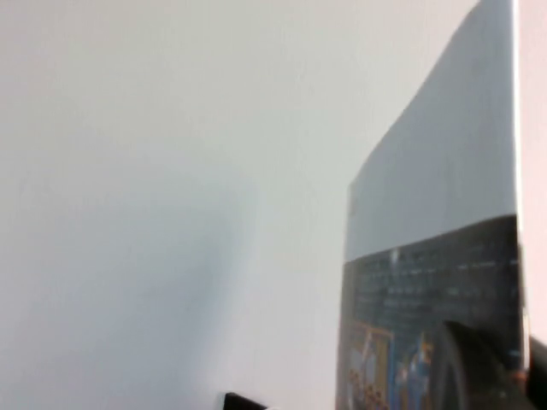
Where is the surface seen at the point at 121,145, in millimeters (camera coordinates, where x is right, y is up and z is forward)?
(-103, 47, 368)

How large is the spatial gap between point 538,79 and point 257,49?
0.670 ft

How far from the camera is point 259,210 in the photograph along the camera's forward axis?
37.4cm

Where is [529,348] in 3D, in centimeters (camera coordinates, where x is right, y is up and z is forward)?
(4.8, -2.6, 9.6)

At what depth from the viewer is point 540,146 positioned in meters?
0.375

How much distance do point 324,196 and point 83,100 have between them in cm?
18.5

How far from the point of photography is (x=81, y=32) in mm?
370

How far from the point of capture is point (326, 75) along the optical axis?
0.379m

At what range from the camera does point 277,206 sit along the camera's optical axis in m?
0.375

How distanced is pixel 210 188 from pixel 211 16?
12.5 centimetres

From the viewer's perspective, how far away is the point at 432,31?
383mm

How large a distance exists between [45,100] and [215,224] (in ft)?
0.484

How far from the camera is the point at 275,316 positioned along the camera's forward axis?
37.3cm

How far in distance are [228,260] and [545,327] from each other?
0.231 metres

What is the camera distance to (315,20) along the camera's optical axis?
0.381 m

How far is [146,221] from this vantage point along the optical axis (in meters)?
0.368

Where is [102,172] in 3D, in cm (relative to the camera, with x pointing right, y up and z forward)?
(-11.6, 2.8, 36.7)

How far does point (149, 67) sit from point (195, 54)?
3.4 centimetres
